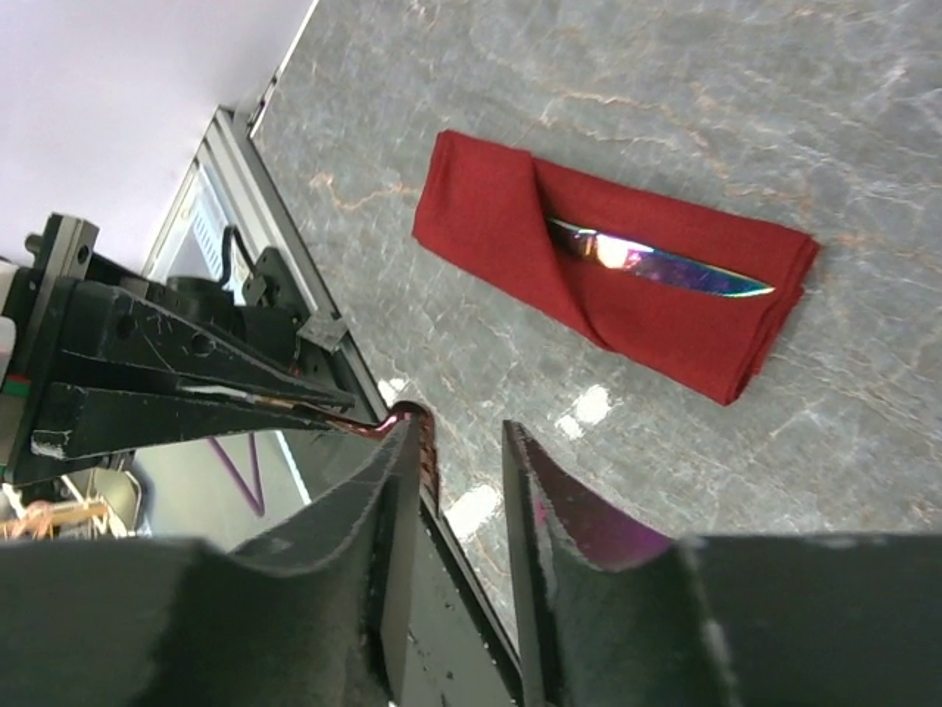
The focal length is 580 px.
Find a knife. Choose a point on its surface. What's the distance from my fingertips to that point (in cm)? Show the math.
Where the fingertips would meet: at (460, 435), depth ≈ 14.9 cm
Knife: at (663, 268), depth ≈ 31.1 cm
Ahead = object depth − fingertip depth = 31.1 − 14.9 = 16.2 cm
Right of the fingertips ≈ 10.7 cm
Down from the fingertips ≈ -6.7 cm
Total distance = √(ahead² + right² + down²) = √(16.2² + 10.7² + (-6.7)²) = 20.5 cm
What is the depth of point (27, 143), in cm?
59.6
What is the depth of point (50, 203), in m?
0.66
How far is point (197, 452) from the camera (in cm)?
69.0
